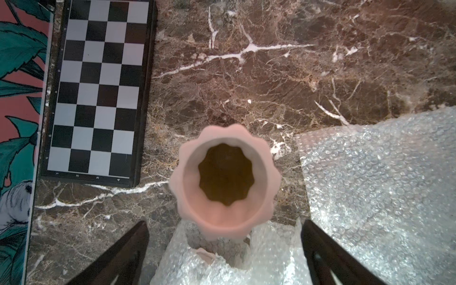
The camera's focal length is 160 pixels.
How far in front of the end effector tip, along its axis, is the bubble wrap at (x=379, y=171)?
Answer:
13.4 centimeters ahead.
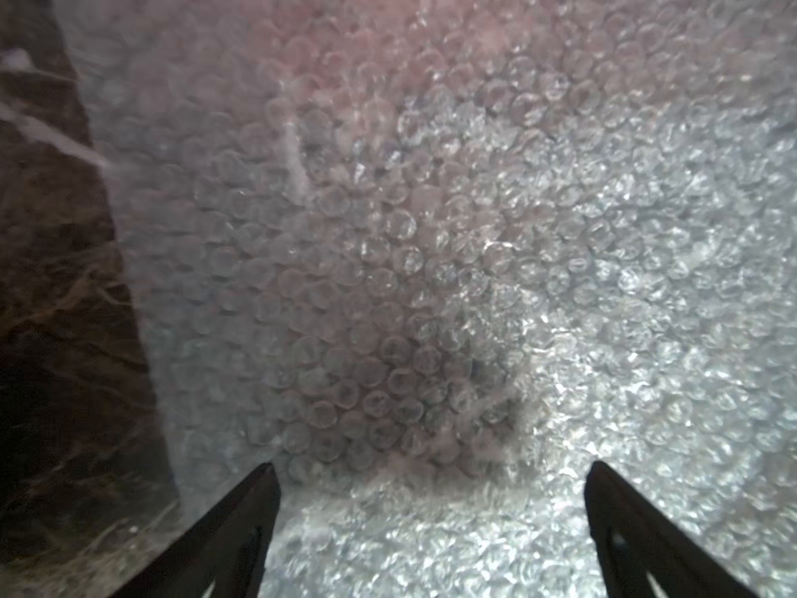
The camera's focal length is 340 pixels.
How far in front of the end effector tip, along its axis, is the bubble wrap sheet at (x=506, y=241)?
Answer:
4.7 centimeters ahead.
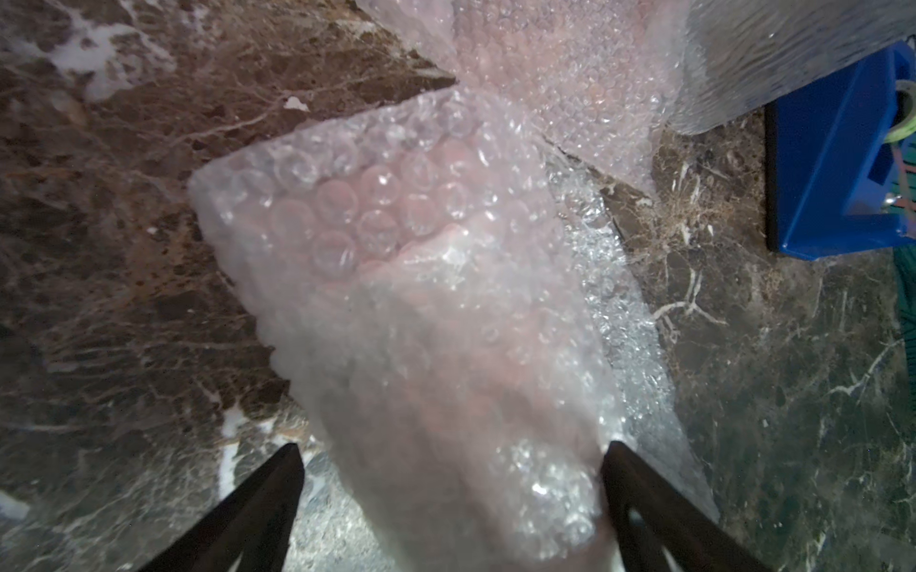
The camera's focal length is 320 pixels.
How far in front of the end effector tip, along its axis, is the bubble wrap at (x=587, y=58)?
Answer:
16.7 centimeters ahead.
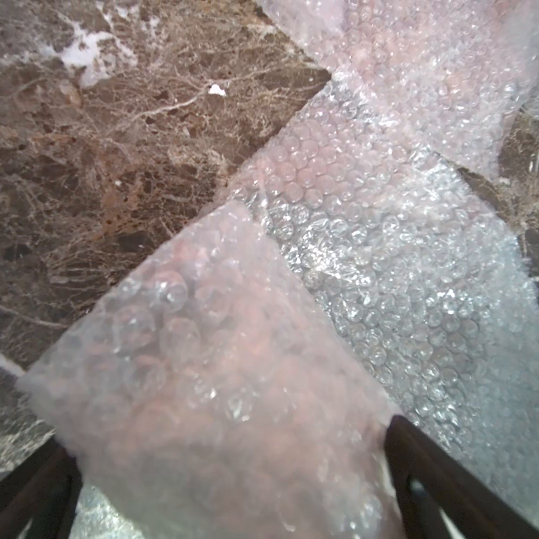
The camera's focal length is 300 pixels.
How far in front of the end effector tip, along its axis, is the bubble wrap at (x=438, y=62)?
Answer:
17.6 centimeters ahead.
